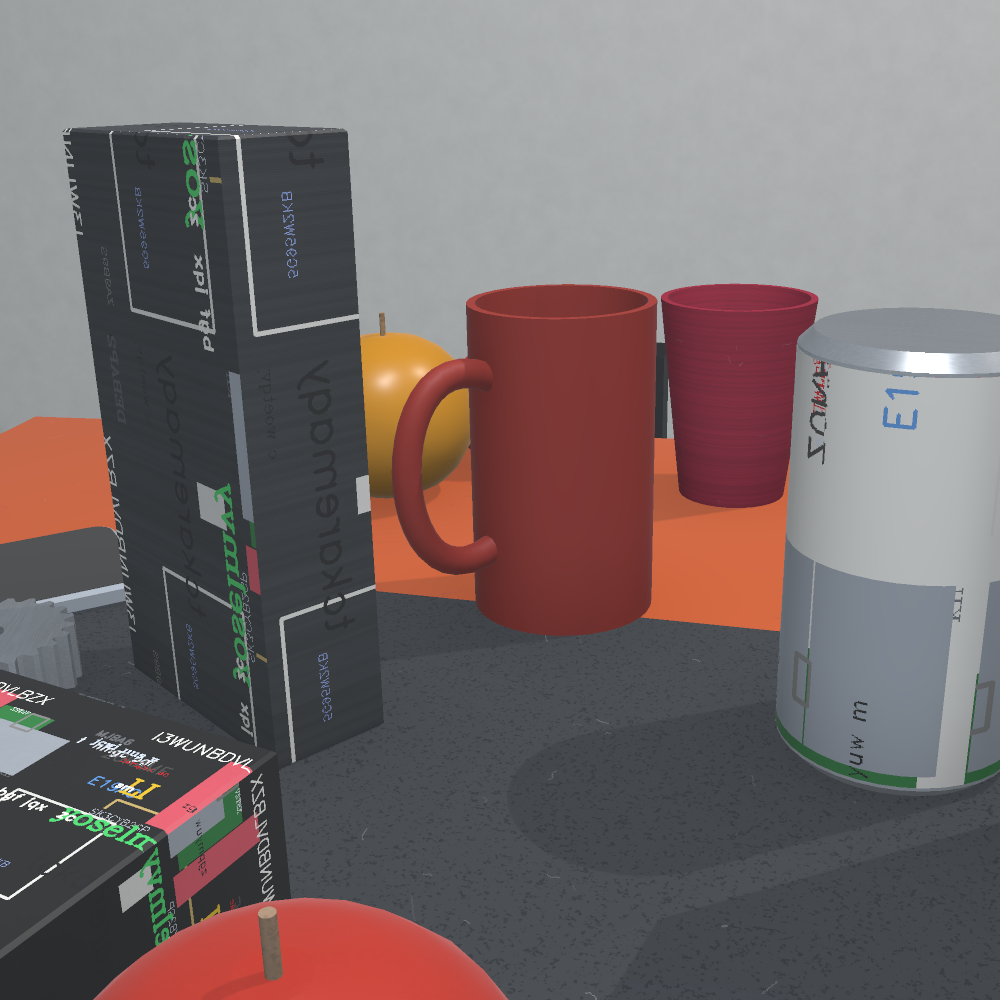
Q: i need the depth for the mug seen at x=547, y=457
A: About 41.3 cm
Q: i need the depth for point x=115, y=380
A: About 37.3 cm
Q: i need the depth for point x=595, y=34
A: About 337.8 cm
Q: i need the depth for the can seen at x=894, y=551
A: About 31.1 cm
